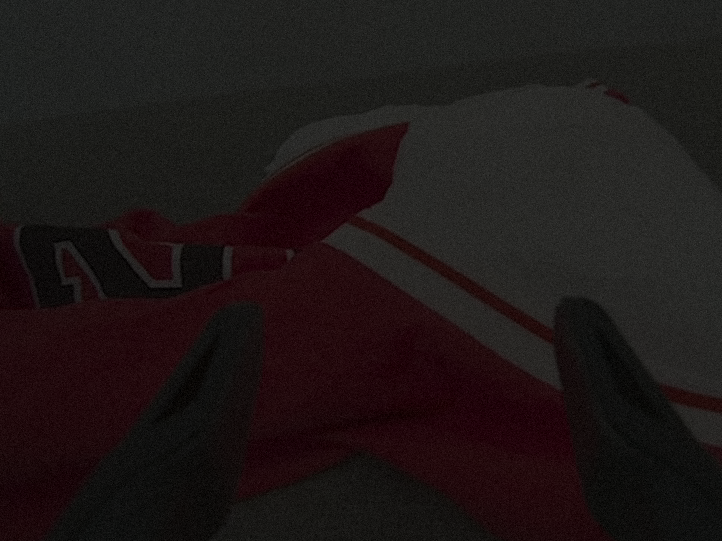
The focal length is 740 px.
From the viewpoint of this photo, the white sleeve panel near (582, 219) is 20 cm away.
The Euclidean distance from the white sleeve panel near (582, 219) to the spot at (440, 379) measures 6 cm.
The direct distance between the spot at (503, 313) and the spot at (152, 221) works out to 14 cm.
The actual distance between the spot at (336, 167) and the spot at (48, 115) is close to 57 cm.
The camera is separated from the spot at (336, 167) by 25 cm.
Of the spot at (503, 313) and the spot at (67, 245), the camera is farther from the spot at (67, 245).
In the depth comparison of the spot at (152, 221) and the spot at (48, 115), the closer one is the spot at (152, 221).
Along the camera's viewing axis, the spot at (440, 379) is 19 cm out.
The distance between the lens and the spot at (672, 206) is 19 cm.
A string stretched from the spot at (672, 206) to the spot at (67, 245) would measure 19 cm.
